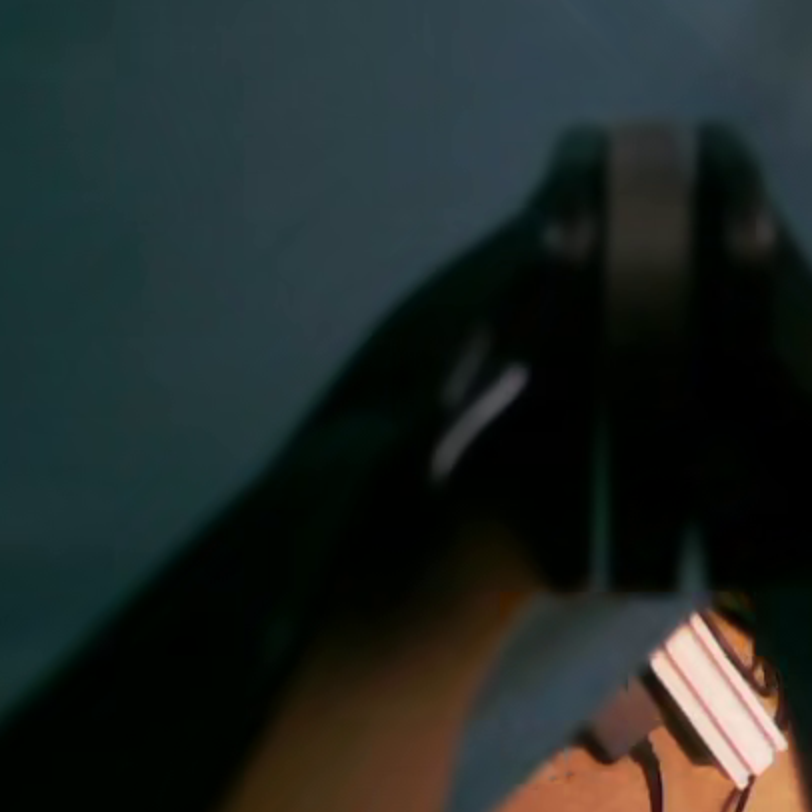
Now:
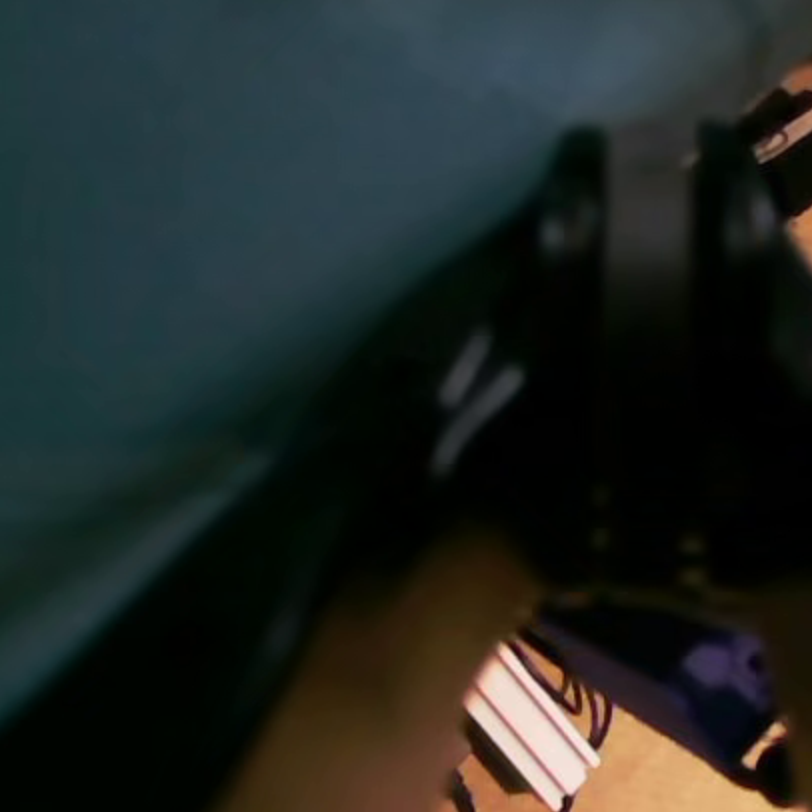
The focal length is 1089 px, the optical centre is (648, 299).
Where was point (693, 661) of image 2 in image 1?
out of view
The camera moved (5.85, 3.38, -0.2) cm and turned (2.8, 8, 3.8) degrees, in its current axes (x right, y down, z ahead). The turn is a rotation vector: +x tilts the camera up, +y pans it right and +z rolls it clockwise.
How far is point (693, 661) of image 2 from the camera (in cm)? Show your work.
In image 1: out of view, so can't triangulate
Depth: about 32.8 cm
